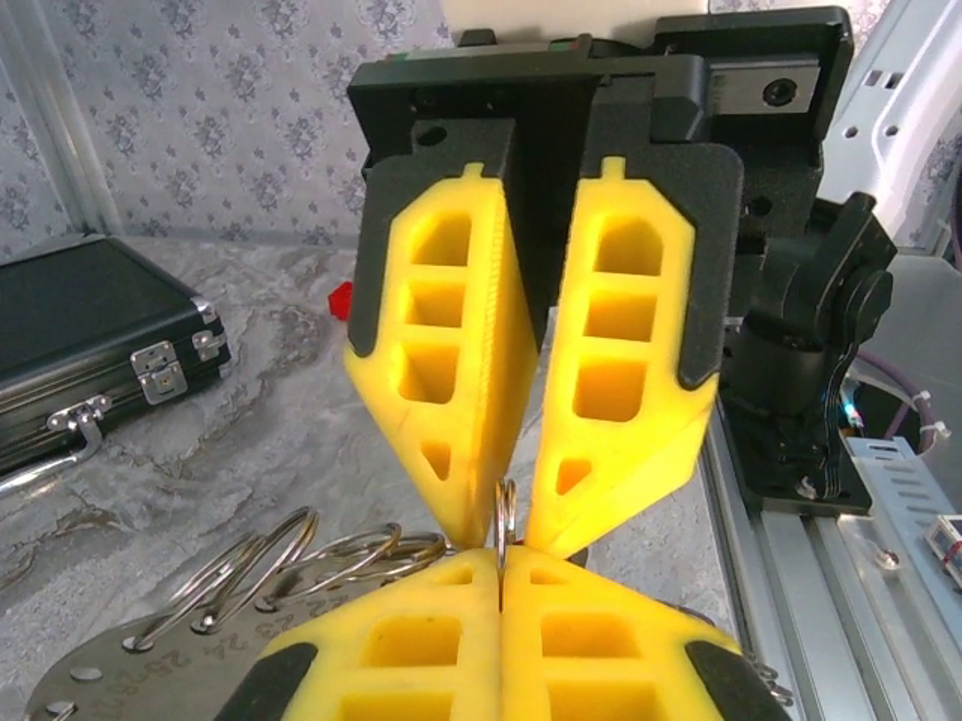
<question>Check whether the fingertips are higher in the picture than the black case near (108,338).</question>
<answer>No</answer>
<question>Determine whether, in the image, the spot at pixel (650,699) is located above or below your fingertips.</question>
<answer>Below</answer>
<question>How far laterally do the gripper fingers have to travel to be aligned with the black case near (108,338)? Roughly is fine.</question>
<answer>Left: 25 cm</answer>
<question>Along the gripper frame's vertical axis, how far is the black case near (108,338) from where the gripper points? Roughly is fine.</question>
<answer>Down: 8 cm</answer>
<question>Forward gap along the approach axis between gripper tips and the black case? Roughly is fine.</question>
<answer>27 cm</answer>
